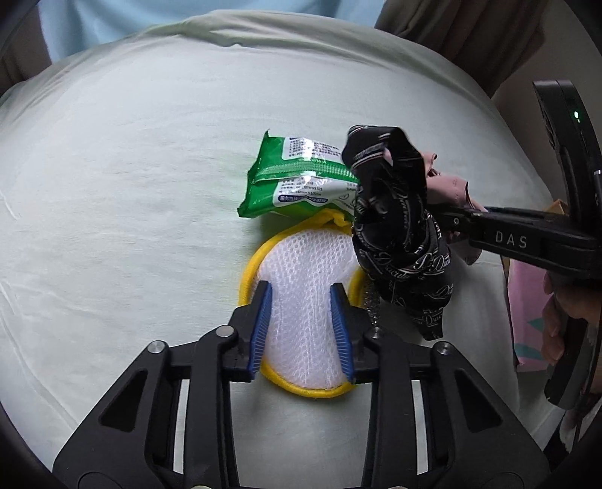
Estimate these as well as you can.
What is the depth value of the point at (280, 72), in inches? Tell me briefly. I'd estimate 8.8 inches.
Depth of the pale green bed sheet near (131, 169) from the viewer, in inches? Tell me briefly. About 5.4 inches from the camera.
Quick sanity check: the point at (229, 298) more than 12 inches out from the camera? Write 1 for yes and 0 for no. 0
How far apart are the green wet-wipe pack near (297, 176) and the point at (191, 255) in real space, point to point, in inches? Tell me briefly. Straight line: 3.1 inches.
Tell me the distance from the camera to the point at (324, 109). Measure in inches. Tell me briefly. Depth: 8.2 inches.
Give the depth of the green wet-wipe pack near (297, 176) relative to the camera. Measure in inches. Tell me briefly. Looks like 5.0 inches.
